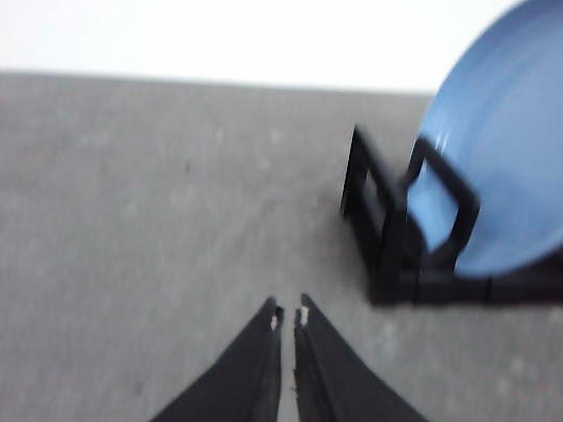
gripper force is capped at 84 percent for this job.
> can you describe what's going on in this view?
a blue plate is standing in a black rack on the right side of a grey speckled surface. the dark tips of a gripper poke in at the bottom, and the background behind the surface is plain white.
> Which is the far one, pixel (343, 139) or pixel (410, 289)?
pixel (343, 139)
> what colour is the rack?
the rack is black.
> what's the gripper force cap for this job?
the gripper force is capped at 84 percent.
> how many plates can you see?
just one
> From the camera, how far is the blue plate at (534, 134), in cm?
32.6
